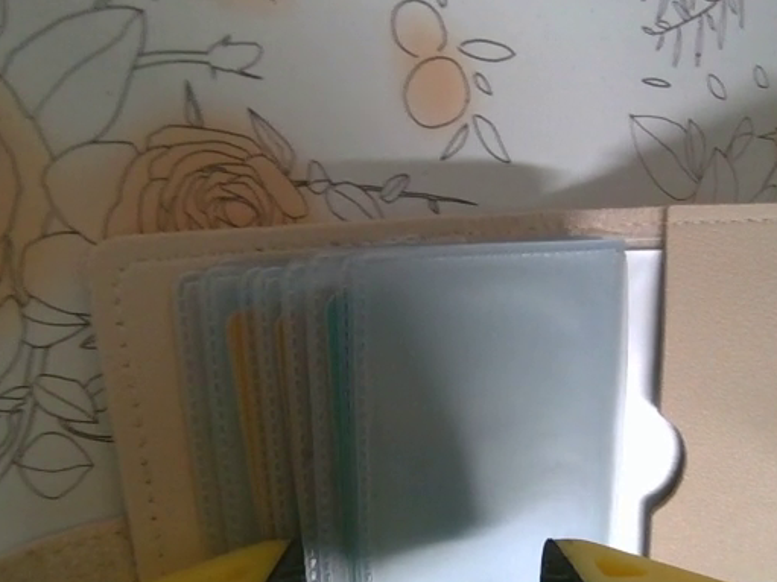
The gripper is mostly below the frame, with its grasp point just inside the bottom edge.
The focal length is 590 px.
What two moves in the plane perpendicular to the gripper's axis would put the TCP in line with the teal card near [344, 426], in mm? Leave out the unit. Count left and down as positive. +13, -21
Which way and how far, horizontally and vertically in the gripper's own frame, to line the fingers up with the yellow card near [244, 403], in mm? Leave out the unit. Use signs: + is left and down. +27, -26
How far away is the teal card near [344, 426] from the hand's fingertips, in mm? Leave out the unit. 26
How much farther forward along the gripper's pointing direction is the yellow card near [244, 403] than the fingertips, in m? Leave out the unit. 0.007
